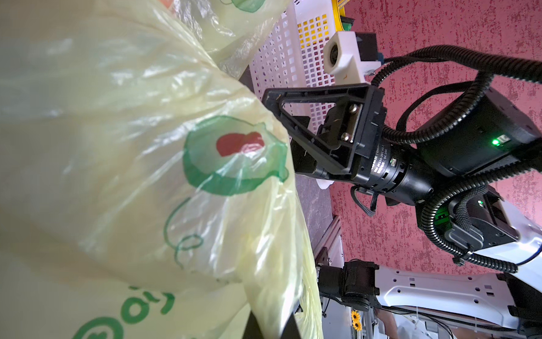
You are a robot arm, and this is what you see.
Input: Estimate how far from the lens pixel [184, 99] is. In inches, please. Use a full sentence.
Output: The camera sees pixel [184, 99] at a depth of 2.4 in.
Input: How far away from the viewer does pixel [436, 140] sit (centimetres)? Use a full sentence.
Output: The camera sees pixel [436, 140] at a depth of 17.8 cm.
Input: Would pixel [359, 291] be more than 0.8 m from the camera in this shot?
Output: nope
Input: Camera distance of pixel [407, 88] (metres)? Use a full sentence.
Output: Along the camera's viewing axis, pixel [407, 88] is 0.634 m out.
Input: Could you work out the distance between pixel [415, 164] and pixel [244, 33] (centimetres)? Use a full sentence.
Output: The distance of pixel [415, 164] from pixel [244, 33] is about 18.8 cm.
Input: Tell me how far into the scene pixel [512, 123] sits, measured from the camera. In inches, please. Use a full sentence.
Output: The distance from the camera to pixel [512, 123] is 5.6 in.
